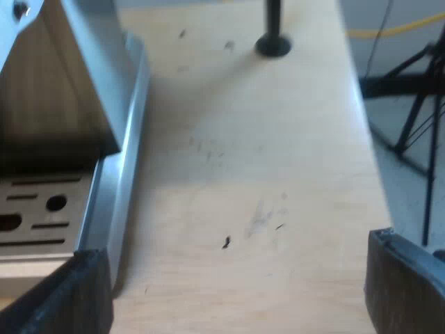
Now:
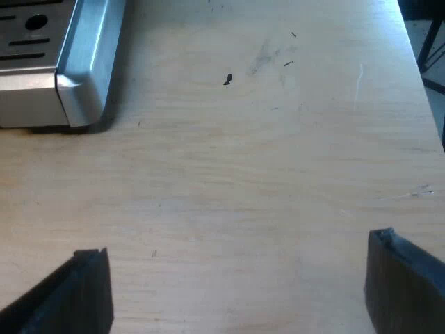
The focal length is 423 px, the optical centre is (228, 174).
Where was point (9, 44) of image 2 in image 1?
[31, 228]
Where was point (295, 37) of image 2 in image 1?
[285, 198]
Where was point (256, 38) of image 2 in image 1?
[250, 199]
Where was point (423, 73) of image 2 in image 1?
[404, 153]
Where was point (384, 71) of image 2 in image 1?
[364, 237]
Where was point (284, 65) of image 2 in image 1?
[277, 228]
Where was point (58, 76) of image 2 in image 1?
hidden
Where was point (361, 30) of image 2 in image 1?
[343, 193]
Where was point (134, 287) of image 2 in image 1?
out of view
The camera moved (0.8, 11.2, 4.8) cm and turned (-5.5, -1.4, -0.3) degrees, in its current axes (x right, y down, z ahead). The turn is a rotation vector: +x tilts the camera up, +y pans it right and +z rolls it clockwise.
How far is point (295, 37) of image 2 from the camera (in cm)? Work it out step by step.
In image 1: (285, 198)
Lens distortion: small
Corrected for the turn = (285, 198) rotated by (5.5, 1.4, 0.3) degrees = (295, 158)
Shift in y = 158 - 37 = 121 px
Pixels from centre = 158 - 174 = -16 px
Depth = (focal length * move down - pixels from centre * move ahead) / shift = (423 * 11.2 - (-16) * 4.8) / 121 = (4737.6 - (-76.8)) / 121 = 4814.4 / 121 = 39.8 cm
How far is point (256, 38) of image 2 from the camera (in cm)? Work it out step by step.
In image 1: (250, 199)
Lens distortion: small
Corrected for the turn = (250, 199) rotated by (5.5, 1.4, 0.3) degrees = (260, 159)
Shift in y = 159 - 38 = 121 px
Pixels from centre = 159 - 174 = -15 px
Depth = (focal length * move down - pixels from centre * move ahead) / shift = (423 * 11.2 - (-15) * 4.8) / 121 = (4737.6 - (-72)) / 121 = 4809.6 / 121 = 39.7 cm
